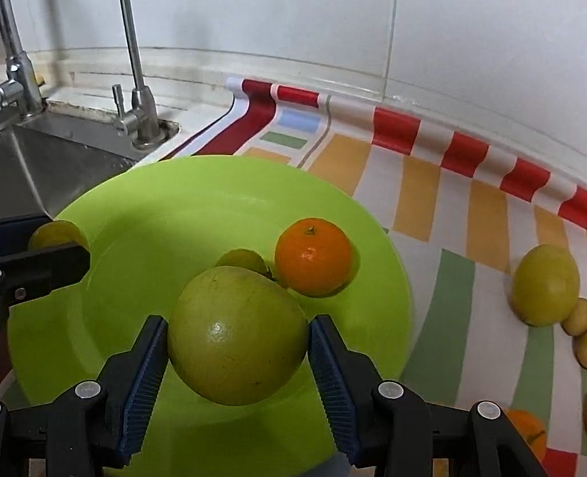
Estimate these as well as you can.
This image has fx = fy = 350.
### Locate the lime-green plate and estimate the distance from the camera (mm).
(131, 247), 200 millimeters

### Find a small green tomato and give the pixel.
(58, 235)

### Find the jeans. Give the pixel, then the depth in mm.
Not visible

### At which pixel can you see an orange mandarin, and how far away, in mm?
(314, 257), 171 millimeters

